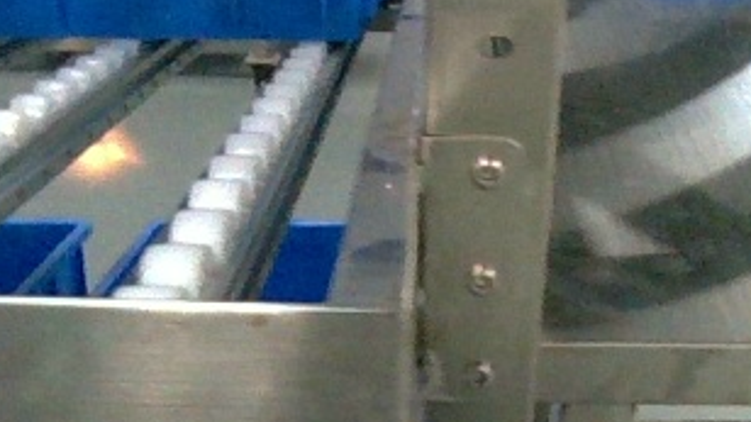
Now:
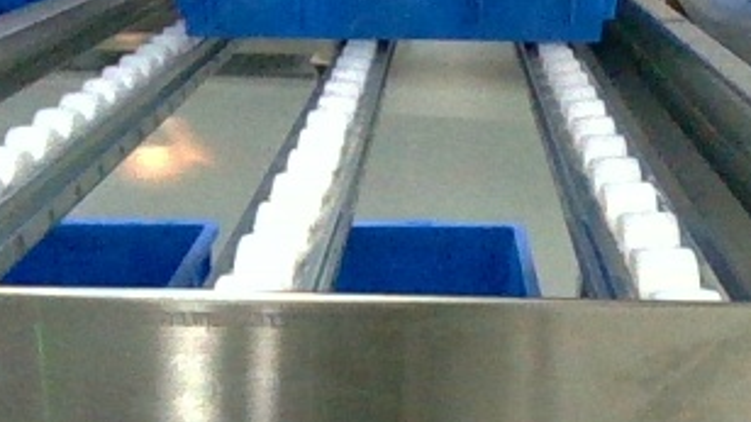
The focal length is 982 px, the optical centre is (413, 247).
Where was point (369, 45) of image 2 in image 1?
[130, 44]
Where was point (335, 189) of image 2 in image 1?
out of view
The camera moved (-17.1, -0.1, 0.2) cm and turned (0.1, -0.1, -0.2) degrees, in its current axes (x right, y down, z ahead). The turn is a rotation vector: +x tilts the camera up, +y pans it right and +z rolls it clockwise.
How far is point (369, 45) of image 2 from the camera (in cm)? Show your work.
In image 1: (130, 44)
Lens distortion: small
Corrected for the turn = (130, 44) rotated by (-0.1, 0.1, 0.2) degrees = (133, 45)
Shift in x = 133 - 369 = -236 px
Pixels from centre = 133 - 413 = -280 px
Depth = (focal length * move right - pixels from centre * move ahead) / shift = (982 * (-17.1) - (-280) * 0.2) / (-236) = (-16792.2 - (-56)) / (-236) = -16736.2 / (-236) = 70.9 cm
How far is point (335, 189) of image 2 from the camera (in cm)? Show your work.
In image 1: out of view, so can't triangulate
Estimated depth: about 43.8 cm
